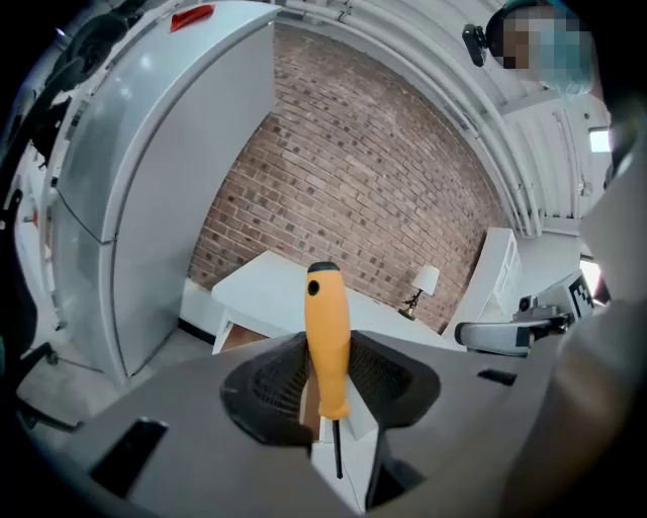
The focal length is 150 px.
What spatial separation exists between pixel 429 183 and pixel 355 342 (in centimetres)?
132.7

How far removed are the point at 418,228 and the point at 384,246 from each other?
1.050 ft

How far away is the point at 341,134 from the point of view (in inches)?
31.02

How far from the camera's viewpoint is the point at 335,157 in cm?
81.0

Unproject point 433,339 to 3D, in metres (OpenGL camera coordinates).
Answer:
(0.634, -0.483, -0.723)

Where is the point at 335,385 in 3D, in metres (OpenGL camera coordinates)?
(0.007, -0.085, -0.083)

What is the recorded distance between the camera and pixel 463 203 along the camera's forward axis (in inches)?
42.70

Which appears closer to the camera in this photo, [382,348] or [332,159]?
[382,348]

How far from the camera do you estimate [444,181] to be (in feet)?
3.272

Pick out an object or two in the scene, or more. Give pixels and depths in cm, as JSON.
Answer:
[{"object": "orange-handled screwdriver", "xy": [328, 343], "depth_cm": 8.2}]

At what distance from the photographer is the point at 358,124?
0.793 m

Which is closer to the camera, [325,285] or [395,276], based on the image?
[325,285]

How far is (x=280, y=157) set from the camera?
29.55 inches

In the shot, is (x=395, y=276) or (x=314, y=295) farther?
(x=395, y=276)

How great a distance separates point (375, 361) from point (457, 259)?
5.396 ft

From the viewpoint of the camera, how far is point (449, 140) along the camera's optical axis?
3.103ft

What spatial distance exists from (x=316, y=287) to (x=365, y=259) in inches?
35.98

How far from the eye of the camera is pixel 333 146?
2.607ft
